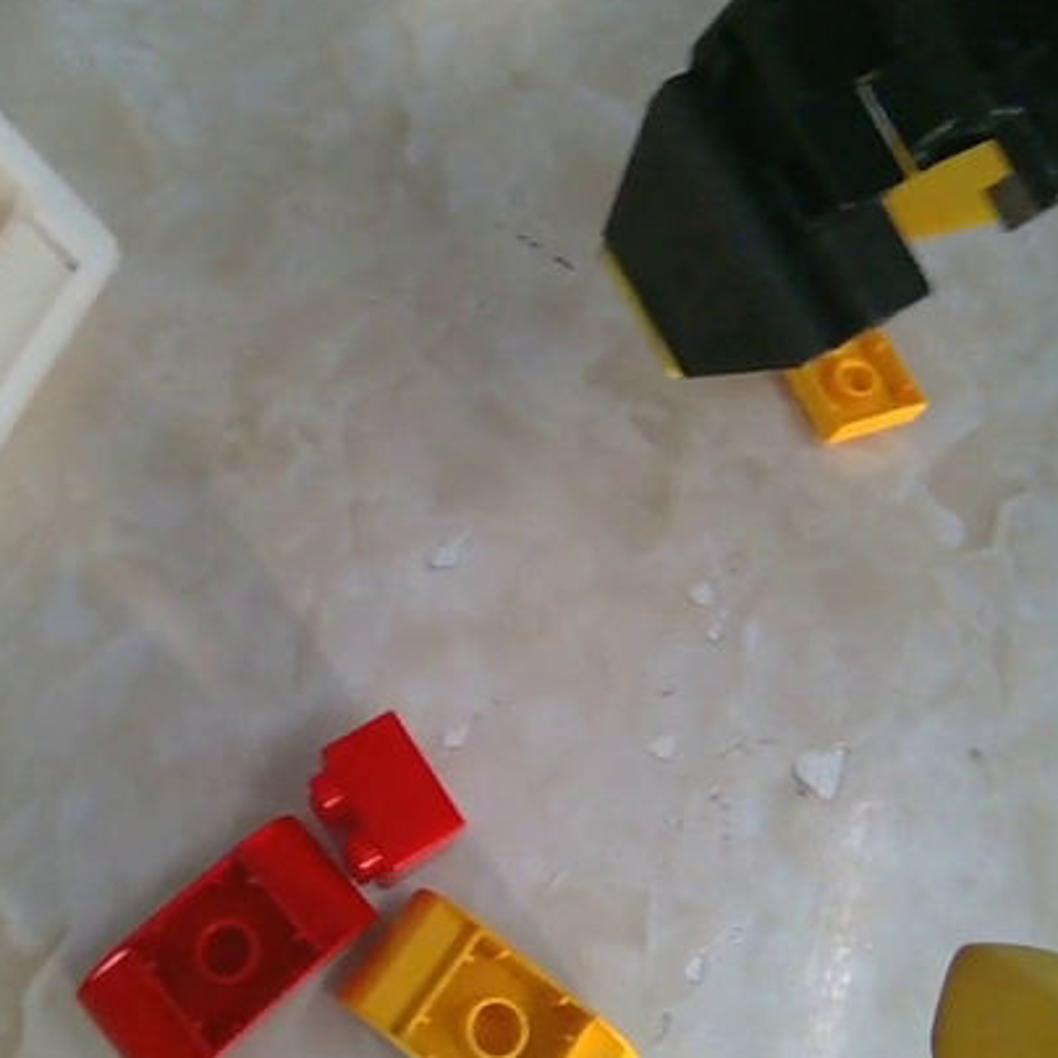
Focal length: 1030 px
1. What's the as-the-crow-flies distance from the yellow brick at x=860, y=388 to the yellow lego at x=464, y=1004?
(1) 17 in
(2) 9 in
2
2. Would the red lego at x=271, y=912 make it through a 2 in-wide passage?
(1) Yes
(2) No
1
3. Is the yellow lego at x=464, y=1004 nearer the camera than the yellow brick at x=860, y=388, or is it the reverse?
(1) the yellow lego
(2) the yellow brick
1
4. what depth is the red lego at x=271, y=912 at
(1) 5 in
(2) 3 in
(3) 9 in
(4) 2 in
3
